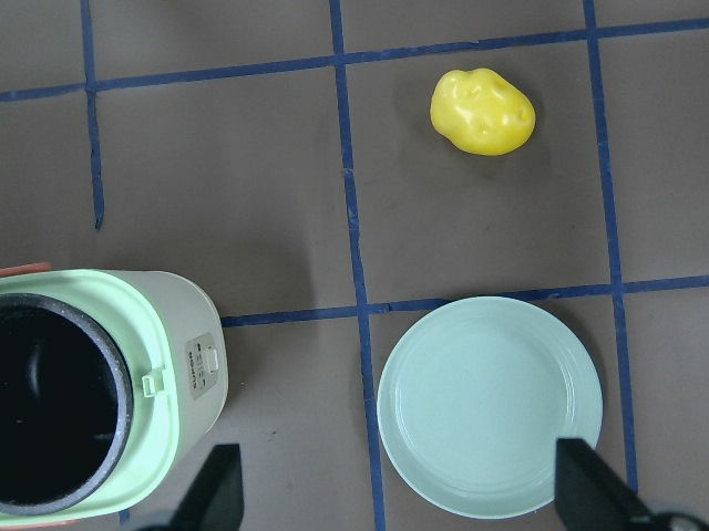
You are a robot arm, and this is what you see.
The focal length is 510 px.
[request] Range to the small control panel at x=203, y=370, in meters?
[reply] I'd estimate 0.391 meters.
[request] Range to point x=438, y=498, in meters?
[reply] I'd estimate 0.470 meters.
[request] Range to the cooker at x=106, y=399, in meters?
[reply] I'd estimate 0.440 meters.
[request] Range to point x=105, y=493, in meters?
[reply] I'd estimate 0.328 meters.
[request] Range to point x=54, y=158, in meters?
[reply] I'd estimate 0.496 meters.
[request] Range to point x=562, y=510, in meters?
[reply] I'd estimate 0.143 meters.
